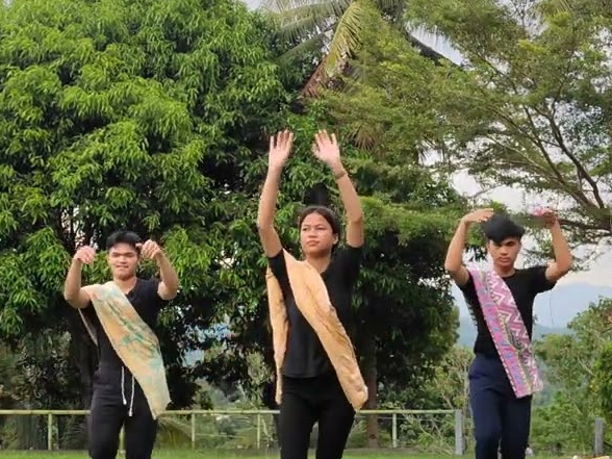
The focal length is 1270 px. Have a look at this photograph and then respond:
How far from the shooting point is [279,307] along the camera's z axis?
627 centimetres

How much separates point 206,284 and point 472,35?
5773mm

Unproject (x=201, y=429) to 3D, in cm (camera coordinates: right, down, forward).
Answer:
(-164, 313, 1996)

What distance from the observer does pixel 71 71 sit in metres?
21.5

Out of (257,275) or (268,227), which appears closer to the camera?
(268,227)

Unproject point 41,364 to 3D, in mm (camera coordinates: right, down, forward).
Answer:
(-5501, 2815, 26616)

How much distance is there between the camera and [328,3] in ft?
79.7

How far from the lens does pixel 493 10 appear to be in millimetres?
19556

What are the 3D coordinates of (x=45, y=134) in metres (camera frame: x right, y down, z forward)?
(-4.18, -1.52, 20.70)

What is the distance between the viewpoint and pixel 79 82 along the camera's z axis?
2115 centimetres

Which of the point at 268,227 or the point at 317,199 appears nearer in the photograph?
the point at 268,227

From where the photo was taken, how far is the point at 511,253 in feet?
24.6

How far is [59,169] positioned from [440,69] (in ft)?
20.3

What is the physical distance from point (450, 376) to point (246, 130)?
44.8 feet

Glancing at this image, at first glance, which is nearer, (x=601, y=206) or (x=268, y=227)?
(x=268, y=227)

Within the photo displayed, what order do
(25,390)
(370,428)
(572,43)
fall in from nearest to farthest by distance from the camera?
(572,43)
(370,428)
(25,390)

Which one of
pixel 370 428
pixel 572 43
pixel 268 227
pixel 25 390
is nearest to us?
pixel 268 227

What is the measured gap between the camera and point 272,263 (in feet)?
20.7

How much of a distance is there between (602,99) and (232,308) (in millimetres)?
6962

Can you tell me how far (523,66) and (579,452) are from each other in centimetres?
695

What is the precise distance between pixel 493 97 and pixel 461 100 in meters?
0.48

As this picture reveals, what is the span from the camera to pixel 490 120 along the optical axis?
19405mm

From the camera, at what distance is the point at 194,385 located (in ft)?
83.3
